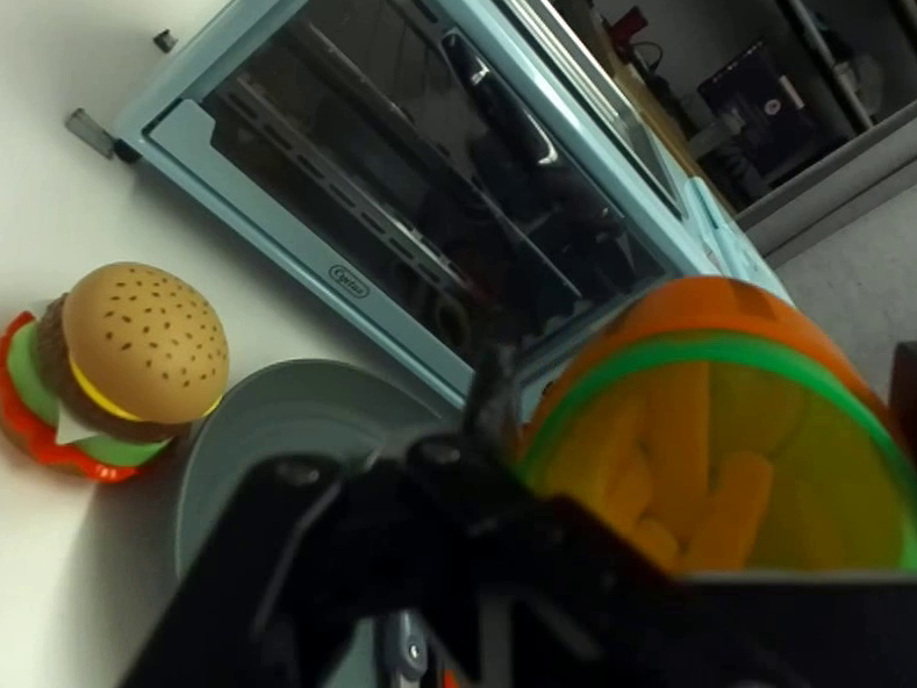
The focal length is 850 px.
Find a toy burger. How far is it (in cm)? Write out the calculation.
Pixel: (113, 358)
Edge pixels: (52, 301), (168, 443)
Size in the image = sqrt((168 - 52)**2 + (443 - 301)**2) = 183 px
True size ~ 6.4 cm
Depth = focal length * true size / size in the image = 850 * 6.4 / 183 = 29.7 cm
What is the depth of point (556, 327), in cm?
51.0
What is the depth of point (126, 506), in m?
0.321
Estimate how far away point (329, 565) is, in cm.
10.1
